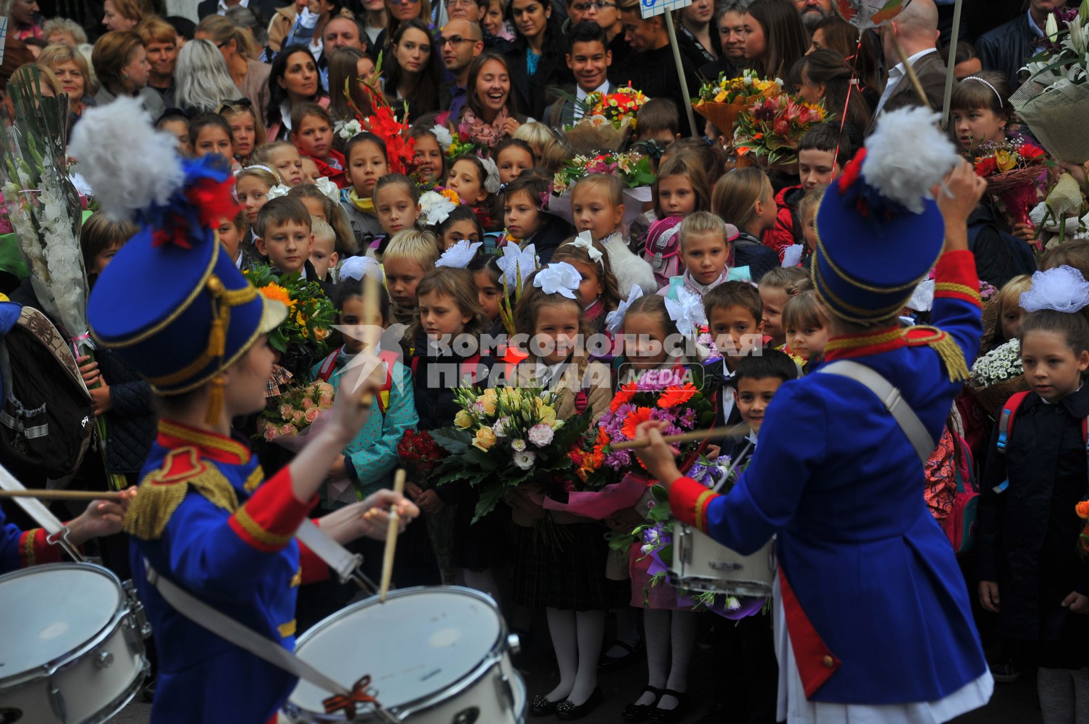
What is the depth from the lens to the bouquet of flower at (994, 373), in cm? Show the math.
Opposite edges: (969, 386), (1019, 343)
True size across the view ≈ 28.9 cm
Size in pixels = √((1019 − 969)² + (386 − 343)²) = 66 px
Focal length ≈ 1160 px
Distance from the camera = focal length × true size / size in pixels = 1160 × 28.9 / 66 = 507.9 cm
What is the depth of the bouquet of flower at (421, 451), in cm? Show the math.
Opposite edges: (401, 437), (438, 465)
True size across the view ≈ 21.8 cm
Size in pixels = √((438 − 401)² + (465 − 437)²) = 46 px
Distance from the camera = focal length × true size / size in pixels = 1160 × 21.8 / 46 = 549.7 cm
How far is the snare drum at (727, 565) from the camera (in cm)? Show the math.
Opposite edges: (672, 555), (775, 565)
True size across the view ≈ 31.1 cm
Size in pixels = √((775 − 672)² + (565 − 555)²) = 103 px
Distance from the camera = focal length × true size / size in pixels = 1160 × 31.1 / 103 = 350.3 cm
